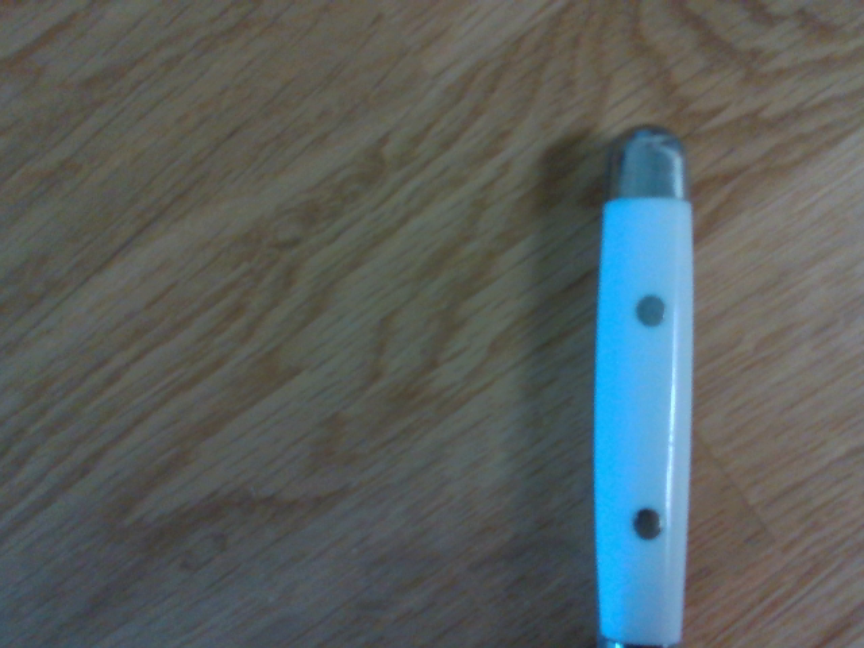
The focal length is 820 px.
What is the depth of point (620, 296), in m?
0.14
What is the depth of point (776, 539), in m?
0.15
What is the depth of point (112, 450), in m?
0.15
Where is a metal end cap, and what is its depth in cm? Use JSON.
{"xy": [650, 168], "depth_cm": 13.6}
